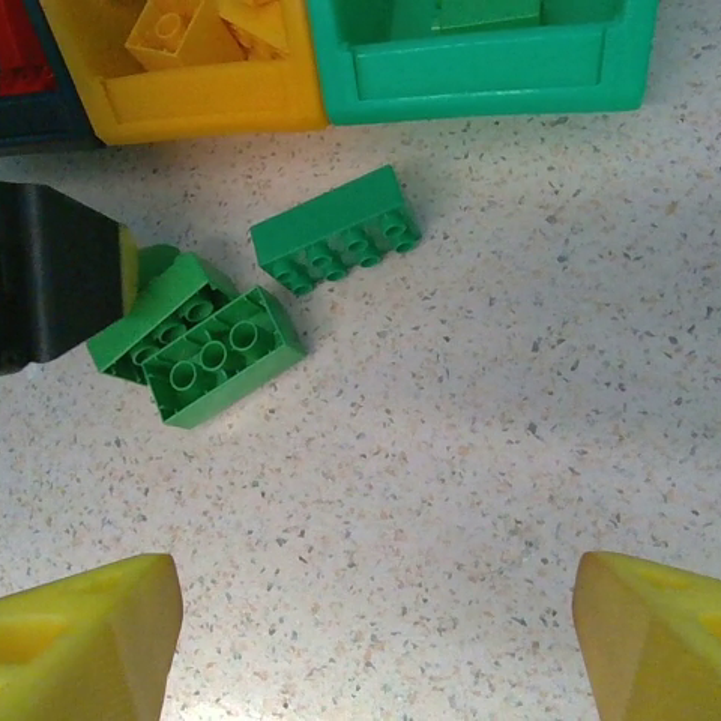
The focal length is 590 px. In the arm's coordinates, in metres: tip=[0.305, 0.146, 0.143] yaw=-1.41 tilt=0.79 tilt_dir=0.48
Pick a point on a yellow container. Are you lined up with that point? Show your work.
Yellow container: pixel (179, 93)
Where the gripper would land if it went straight down: (487, 556)
Offset right in the image ≈ -0.115 m
Offset up in the image ≈ 0.196 m
Image right, in the arm's axes = (cos(yaw), sin(yaw)) = (cos(-1.41), sin(-1.41)) = (0.160, -0.987)
Image up, in the arm's axes = (-sin(yaw), cos(yaw)) = (0.987, 0.160)
Move = offset right * image right + offset up * image up = -0.115 * (0.160, -0.987) + 0.196 * (0.987, 0.160) = (0.175, 0.145) m
Goal = tip + move = (0.305, 0.146) + (0.175, 0.145) = (0.480, 0.291) m
Length of the move = sqrt(0.175^2 + 0.145^2) = 0.227 m
Lined up (within 0.02 m)? 0.227 >= 0.02, so no
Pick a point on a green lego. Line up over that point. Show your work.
Green lego: pixel (346, 229)
Where the gripper would land if it went straight down: (487, 556)
Offset right in the image ≈ -0.041 m
Offset up in the image ≈ 0.122 m
Image right, in the arm's axes = (cos(yaw), sin(yaw)) = (cos(-1.41), sin(-1.41)) = (0.160, -0.987)
Image up, in the arm's axes = (-sin(yaw), cos(yaw)) = (0.987, 0.160)
Move = offset right * image right + offset up * image up = -0.041 * (0.160, -0.987) + 0.122 * (0.987, 0.160) = (0.114, 0.060) m
Goal = tip + move = (0.305, 0.146) + (0.114, 0.060) = (0.419, 0.206) m
Length of the move = sqrt(0.114^2 + 0.060^2) = 0.129 m
Lined up already (within 0.02 m)? 0.129 >= 0.02, so no
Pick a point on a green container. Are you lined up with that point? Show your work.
Green container: pixel (397, 59)
Where the gripper would land if it went straight down: (487, 556)
Offset right in the image ≈ -0.014 m
Offset up in the image ≈ 0.181 m
Image right, in the arm's axes = (cos(yaw), sin(yaw)) = (cos(-1.41), sin(-1.41)) = (0.160, -0.987)
Image up, in the arm's axes = (-sin(yaw), cos(yaw)) = (0.987, 0.160)
Move = offset right * image right + offset up * image up = -0.014 * (0.160, -0.987) + 0.181 * (0.987, 0.160) = (0.176, 0.043) m
Goal = tip + move = (0.305, 0.146) + (0.176, 0.043) = (0.481, 0.189) m
Length of the move = sqrt(0.176^2 + 0.043^2) = 0.181 m
Lined up (within 0.02 m)? 0.181 >= 0.02, so no
